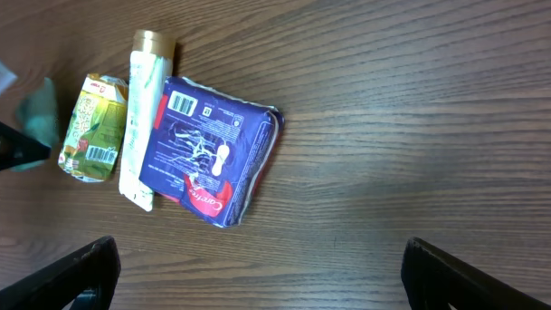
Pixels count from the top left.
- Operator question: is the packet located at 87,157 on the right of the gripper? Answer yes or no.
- no
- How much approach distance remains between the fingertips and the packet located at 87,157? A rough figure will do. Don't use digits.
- ten inches
